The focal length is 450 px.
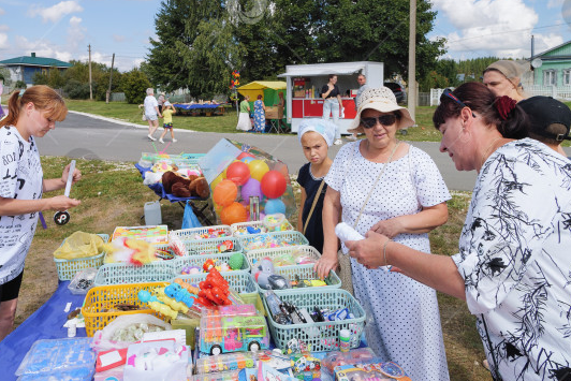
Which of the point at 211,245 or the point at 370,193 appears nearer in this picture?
the point at 370,193

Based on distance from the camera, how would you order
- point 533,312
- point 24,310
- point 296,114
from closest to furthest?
point 533,312, point 24,310, point 296,114

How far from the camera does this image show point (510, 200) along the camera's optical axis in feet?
4.19

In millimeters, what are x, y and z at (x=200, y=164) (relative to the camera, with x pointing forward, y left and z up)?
(4856, 944, 283)

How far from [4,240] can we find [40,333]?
502mm

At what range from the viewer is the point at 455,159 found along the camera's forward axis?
5.77ft

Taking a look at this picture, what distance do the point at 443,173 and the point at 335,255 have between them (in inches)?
262

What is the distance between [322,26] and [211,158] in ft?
79.9

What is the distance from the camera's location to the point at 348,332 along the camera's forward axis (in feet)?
6.20

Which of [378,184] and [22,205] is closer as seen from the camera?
[22,205]

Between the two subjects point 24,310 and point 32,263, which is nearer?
point 24,310

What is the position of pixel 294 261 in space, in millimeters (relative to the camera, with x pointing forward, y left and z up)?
(2686, -45, -417)

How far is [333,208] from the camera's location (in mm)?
2721

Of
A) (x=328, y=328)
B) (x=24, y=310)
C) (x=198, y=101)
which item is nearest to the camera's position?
(x=328, y=328)

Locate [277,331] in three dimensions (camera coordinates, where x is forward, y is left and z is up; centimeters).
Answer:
(189, 4, -59)

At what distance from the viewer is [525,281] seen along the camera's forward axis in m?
1.28

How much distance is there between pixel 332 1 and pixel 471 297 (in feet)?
89.7

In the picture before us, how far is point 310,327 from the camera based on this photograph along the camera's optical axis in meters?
1.90

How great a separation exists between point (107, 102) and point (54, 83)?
27.2 feet

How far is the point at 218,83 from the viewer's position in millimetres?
29129

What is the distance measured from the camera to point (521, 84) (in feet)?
8.92

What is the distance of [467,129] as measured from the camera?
5.57ft

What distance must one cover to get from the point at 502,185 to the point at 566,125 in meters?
0.93
